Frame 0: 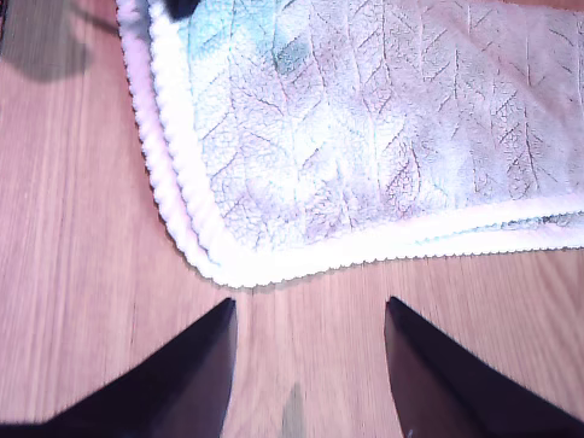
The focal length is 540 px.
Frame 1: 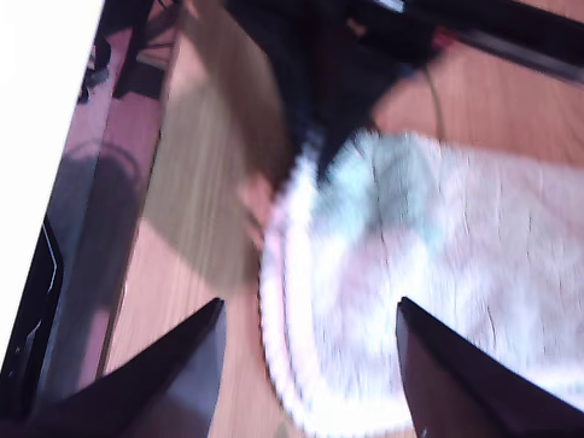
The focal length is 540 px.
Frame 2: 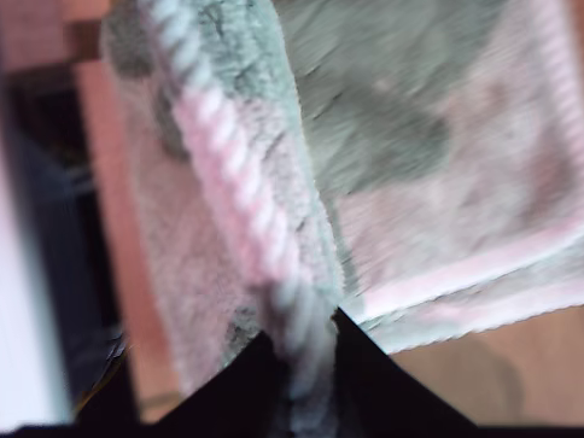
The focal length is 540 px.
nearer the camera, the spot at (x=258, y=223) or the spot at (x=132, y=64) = spot at (x=258, y=223)
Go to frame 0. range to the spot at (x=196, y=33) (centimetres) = 20.7
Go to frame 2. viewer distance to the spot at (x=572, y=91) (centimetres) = 22.1
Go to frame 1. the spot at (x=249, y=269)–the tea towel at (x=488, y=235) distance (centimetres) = 13.4
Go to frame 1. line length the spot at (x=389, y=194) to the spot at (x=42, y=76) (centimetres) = 15.9
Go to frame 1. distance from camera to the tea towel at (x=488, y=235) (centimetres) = 28.6
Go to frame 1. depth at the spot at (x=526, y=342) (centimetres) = 27.2
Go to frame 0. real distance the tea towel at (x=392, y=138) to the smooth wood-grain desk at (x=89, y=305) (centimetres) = 14.6
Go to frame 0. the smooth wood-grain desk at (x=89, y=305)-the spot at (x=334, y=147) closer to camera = smooth wood-grain desk at (x=89, y=305)
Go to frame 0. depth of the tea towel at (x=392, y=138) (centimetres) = 24.9
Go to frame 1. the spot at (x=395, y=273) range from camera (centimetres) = 25.4
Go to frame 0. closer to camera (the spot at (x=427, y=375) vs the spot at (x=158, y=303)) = spot at (x=427, y=375)
